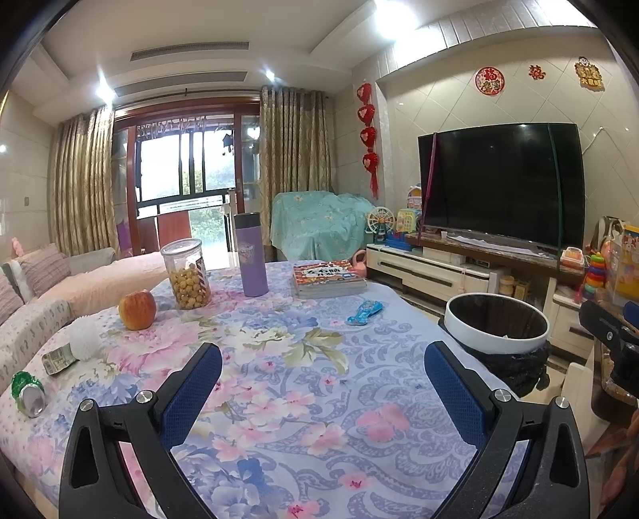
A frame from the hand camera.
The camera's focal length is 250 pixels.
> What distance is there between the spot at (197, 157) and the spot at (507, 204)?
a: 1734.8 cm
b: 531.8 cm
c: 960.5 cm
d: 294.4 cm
d
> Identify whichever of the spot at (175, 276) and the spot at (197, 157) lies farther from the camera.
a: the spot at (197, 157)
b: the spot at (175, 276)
a
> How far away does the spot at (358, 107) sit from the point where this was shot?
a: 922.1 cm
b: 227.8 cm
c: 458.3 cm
b
